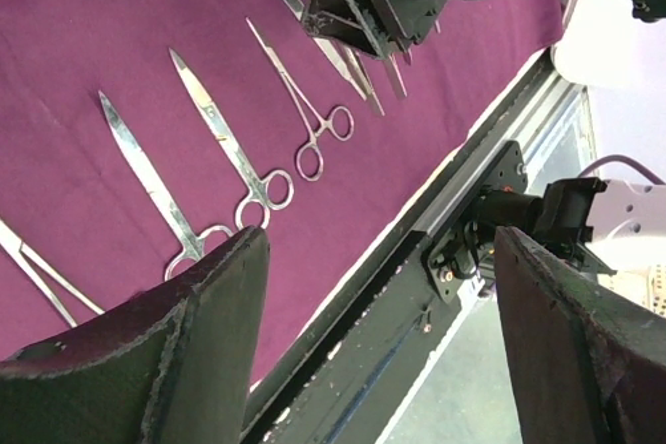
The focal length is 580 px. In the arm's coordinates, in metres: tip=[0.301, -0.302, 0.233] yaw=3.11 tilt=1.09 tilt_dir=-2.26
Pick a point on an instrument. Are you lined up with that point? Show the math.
Instrument: at (301, 101)
Spot straight below the gripper: (56, 166)
Gap right in the picture ≈ 0.164 m
Gap up in the picture ≈ 0.032 m
Picture right, in the arm's axes = (cos(yaw), sin(yaw)) = (cos(3.11), sin(3.11)) = (-1.000, 0.032)
Picture up, in the arm's axes = (-sin(yaw), cos(yaw)) = (-0.032, -1.000)
Move = gap right * picture right + gap up * picture up = 0.164 * (-1.000, 0.032) + 0.032 * (-0.032, -1.000) = (-0.165, -0.027) m
Target = tip + move = (0.301, -0.302) + (-0.165, -0.027) = (0.136, -0.329) m
Distance to move = sqrt((-0.165)^2 + (-0.027)^2) = 0.167 m
Lined up (within 0.02 m)? 0.167 >= 0.02, so no
